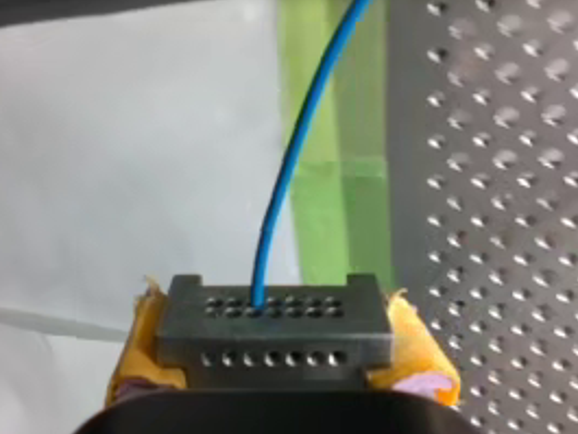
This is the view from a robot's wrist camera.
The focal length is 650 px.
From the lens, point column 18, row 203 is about 40.2 centimeters away.
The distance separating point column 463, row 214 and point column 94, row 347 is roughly 25.3 centimeters.
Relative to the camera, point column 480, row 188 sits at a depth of 31.8 centimeters.
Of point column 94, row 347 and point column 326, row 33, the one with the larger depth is point column 94, row 347.
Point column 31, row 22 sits 35.2 centimeters from the camera.
